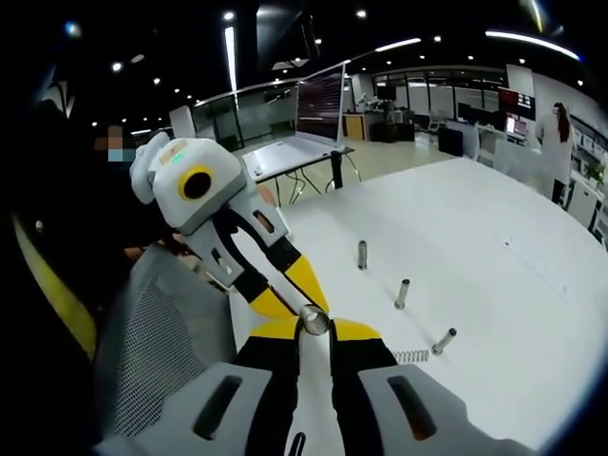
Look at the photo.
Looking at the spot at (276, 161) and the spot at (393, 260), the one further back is the spot at (276, 161).
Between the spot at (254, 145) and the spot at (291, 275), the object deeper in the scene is the spot at (254, 145).
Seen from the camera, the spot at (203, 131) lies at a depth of 510 cm.
